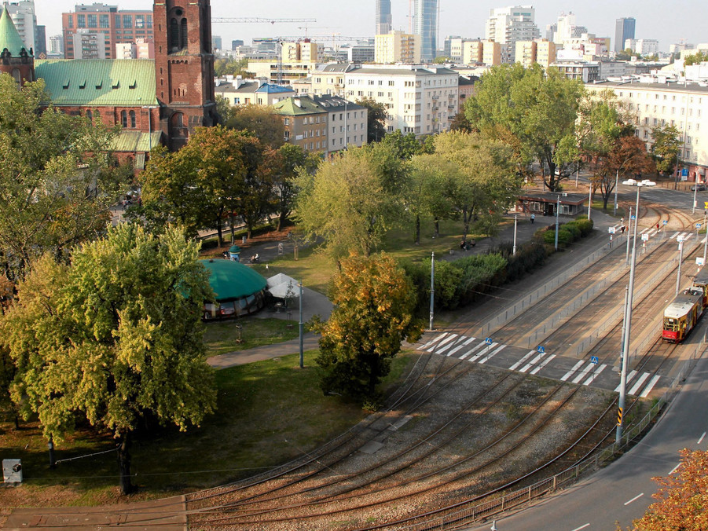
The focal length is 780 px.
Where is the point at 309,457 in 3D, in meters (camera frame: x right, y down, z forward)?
(-1.84, 7.90, 32.20)

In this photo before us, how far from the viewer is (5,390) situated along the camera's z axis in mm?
31298

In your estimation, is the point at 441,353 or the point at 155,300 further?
the point at 441,353

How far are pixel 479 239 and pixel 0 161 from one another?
133 feet

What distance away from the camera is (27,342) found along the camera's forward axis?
29.4 metres

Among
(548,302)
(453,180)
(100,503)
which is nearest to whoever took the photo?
(100,503)

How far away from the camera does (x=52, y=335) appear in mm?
28902

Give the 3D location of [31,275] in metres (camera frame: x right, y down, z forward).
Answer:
(-12.77, 0.39, 30.79)

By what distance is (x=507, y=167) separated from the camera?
7058 centimetres

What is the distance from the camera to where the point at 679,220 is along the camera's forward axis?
259ft

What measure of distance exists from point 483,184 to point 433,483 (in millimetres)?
38708

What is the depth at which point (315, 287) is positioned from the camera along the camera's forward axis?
55029 millimetres

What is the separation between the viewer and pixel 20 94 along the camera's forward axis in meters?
47.7

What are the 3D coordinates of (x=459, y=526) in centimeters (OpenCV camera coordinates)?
(373, 927, 2785)

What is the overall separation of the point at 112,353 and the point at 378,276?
499 inches

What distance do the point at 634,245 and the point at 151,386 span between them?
1975 centimetres

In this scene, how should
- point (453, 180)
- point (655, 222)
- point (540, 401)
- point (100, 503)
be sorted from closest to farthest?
point (100, 503), point (540, 401), point (453, 180), point (655, 222)

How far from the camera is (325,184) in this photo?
187 feet

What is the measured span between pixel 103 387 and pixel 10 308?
7.47 m

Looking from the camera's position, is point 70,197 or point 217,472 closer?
point 217,472

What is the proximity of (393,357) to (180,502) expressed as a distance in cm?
1303

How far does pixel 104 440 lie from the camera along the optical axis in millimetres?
33192

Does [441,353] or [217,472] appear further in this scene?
[441,353]
